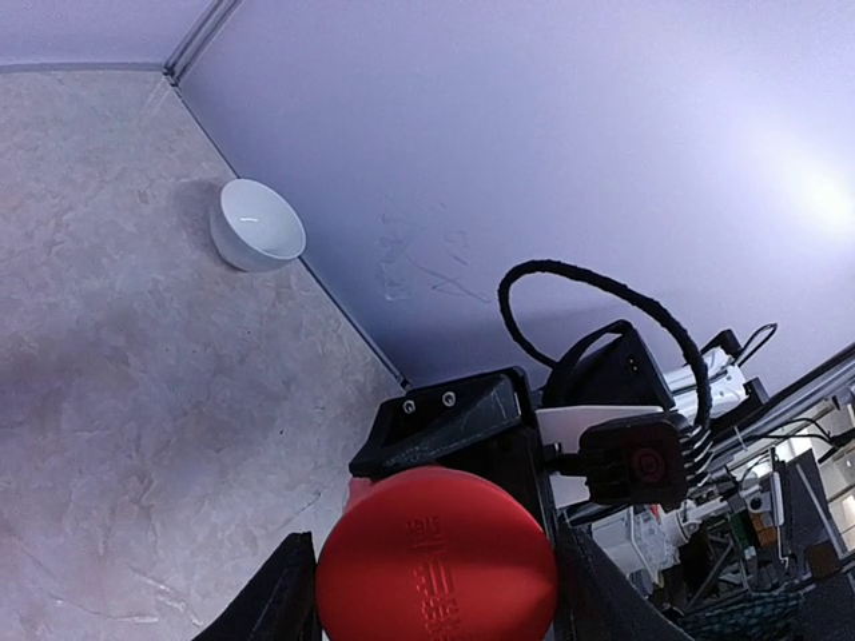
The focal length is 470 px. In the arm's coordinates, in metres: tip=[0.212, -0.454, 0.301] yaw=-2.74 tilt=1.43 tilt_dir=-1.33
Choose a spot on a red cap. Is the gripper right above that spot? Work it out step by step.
Red cap: pixel (437, 557)
Spot straight below the gripper: (435, 554)
Error right in the image ≈ -0.006 m
Error up in the image ≈ -0.005 m
Image right, in the arm's axes = (cos(yaw), sin(yaw)) = (cos(-2.74), sin(-2.74)) = (-0.920, -0.391)
Image up, in the arm's axes = (-sin(yaw), cos(yaw)) = (0.391, -0.920)
Move = error right × image right + error up × image up = -0.006 × (-0.920, -0.391) + (-0.005) × (0.391, -0.920) = (0.004, 0.007) m
Goal = tip + move = (0.212, -0.454) + (0.004, 0.007) = (0.216, -0.447) m
Distance to move = √(0.004² + 0.007²) = 0.008 m
Lined up (within 0.02 m)? 0.008 < 0.02, so yes
